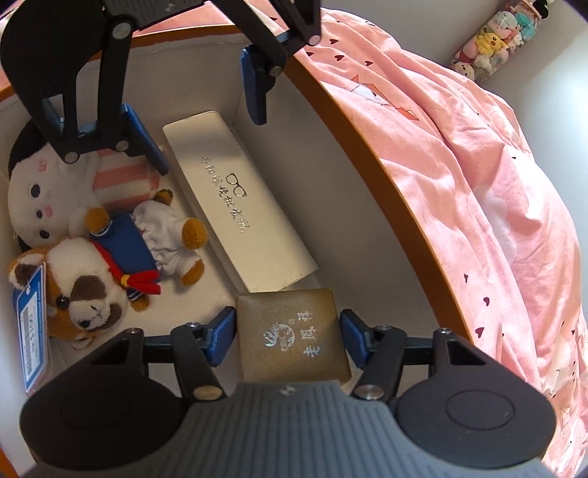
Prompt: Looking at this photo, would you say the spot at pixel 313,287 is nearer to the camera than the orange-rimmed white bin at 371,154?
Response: no

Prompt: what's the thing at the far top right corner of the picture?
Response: a clear container of small colorful plush toys

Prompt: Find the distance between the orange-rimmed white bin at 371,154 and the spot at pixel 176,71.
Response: approx. 14.0 cm

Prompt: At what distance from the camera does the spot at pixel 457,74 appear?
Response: approx. 54.0 cm

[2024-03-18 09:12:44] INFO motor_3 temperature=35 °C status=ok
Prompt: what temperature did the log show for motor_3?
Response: the log shows motor_3 at 35 °C.

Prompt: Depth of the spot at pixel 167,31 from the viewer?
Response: approx. 11.3 cm

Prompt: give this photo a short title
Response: robot gripper reaching into a toy bin

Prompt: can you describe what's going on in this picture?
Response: a black gripper is holding a small brownish-gold case with white markings inside a white bin with an orange-brown rim. there are a couple of plush toys and a long cream-colored case in the bin too, and part of another black mechanical arm reaches in from the top. the bin sits on pink patterned fabric.

